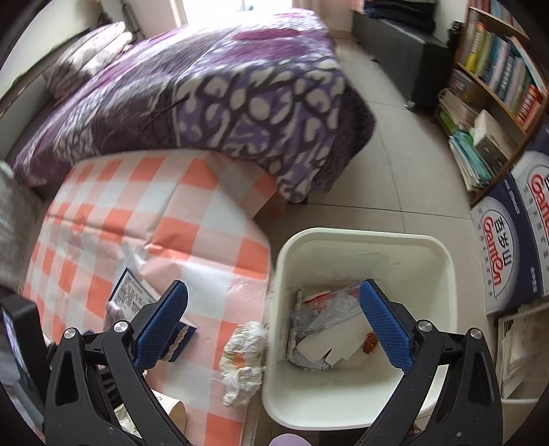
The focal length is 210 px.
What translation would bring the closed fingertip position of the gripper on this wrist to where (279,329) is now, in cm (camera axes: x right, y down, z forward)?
(0.4, 6.6, 5.8)

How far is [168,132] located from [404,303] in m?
0.50

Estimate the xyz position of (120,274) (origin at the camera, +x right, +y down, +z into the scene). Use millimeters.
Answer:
(-202, 66, 218)

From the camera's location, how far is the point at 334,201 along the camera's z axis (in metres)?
0.55

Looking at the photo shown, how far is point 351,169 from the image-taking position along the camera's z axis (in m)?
0.60

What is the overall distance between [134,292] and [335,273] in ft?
0.93

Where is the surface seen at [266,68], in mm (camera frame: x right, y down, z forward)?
(-12, -238, 259)

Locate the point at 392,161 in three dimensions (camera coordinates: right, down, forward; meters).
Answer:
(0.393, -0.211, 0.608)

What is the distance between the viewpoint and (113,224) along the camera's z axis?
0.811 feet

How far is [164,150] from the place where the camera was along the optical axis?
1.091 ft

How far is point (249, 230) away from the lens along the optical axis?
272 mm

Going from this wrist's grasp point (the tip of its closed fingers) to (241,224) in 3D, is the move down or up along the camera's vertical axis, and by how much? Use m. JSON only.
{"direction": "up", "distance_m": 0.036}

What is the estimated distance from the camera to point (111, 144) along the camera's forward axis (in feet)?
1.11

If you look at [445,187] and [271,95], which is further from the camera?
[445,187]

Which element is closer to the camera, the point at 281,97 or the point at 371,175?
the point at 281,97

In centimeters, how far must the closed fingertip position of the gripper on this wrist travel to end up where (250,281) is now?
10.3

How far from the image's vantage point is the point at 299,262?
0.824 feet

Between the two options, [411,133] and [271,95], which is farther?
[411,133]

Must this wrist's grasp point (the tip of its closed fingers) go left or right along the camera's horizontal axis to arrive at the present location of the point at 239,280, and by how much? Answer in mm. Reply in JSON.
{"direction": "left", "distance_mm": 39}

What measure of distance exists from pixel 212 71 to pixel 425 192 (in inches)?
25.96

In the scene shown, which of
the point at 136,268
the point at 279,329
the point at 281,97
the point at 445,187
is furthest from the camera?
the point at 445,187

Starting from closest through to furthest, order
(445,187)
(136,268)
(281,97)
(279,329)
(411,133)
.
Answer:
1. (279,329)
2. (136,268)
3. (281,97)
4. (445,187)
5. (411,133)

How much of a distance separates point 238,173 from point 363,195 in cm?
36.8

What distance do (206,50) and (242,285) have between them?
20.09 inches

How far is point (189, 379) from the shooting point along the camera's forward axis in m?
0.16

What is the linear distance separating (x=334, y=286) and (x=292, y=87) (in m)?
0.36

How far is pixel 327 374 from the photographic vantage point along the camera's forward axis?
12.95 inches
